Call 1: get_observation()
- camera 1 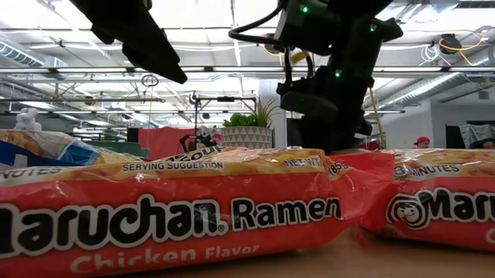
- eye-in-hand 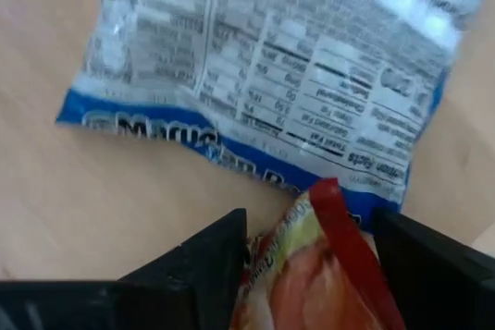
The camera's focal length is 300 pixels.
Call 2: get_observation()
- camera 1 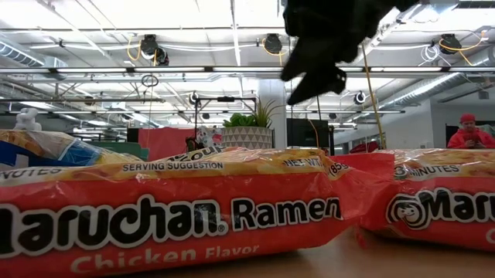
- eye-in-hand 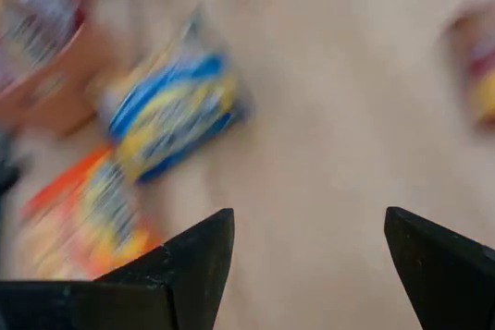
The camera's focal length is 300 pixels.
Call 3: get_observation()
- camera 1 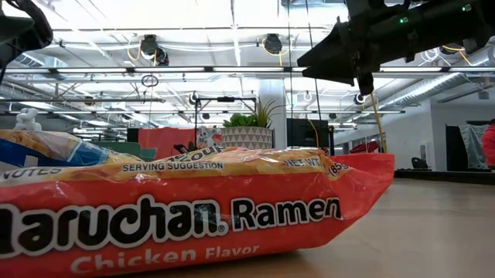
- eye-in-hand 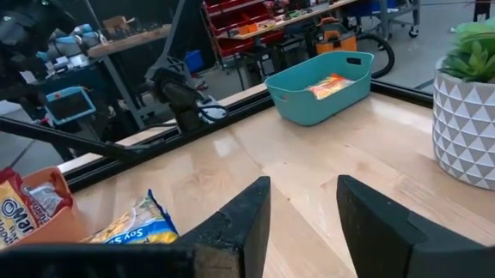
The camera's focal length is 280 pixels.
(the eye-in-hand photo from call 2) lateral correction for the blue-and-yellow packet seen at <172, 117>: left
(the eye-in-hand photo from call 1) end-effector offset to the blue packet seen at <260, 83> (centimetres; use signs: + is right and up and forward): -1.6, +4.8, -0.6
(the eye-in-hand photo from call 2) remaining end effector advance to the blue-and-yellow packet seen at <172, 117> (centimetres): 15.8
